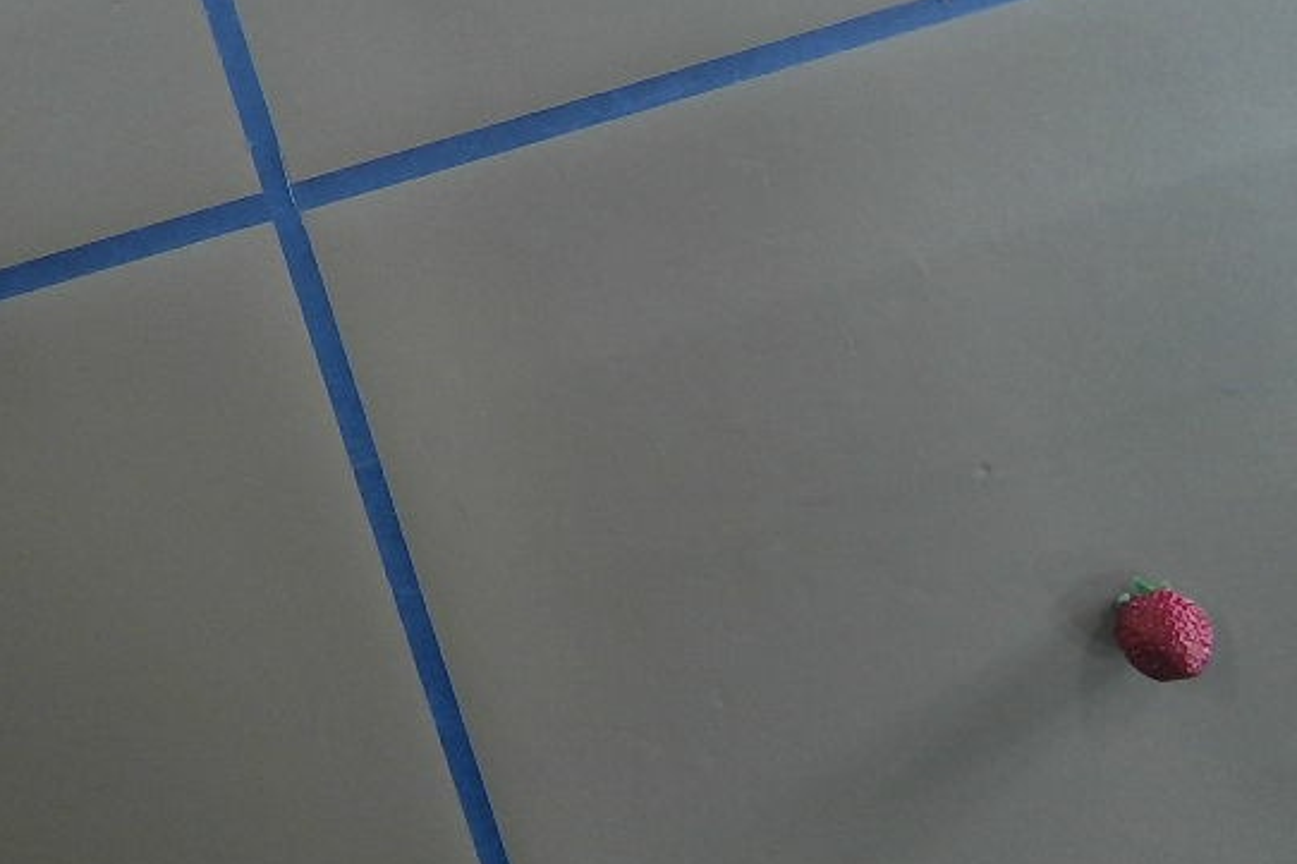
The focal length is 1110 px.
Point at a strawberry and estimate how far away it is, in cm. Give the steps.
Position in the image: (1164, 630)
Edges: (1144, 670), (1181, 595)
Apparent span = sqrt((1181 - 1144)^2 + (670 - 595)^2) = 84 px
True span ≈ 2.9 cm
Distance from the camera = focal length * true span / apparent span = 1110 * 2.9 / 84 = 38.3 cm
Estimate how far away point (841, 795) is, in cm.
39.6
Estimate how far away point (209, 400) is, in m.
0.376
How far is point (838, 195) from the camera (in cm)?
38.2
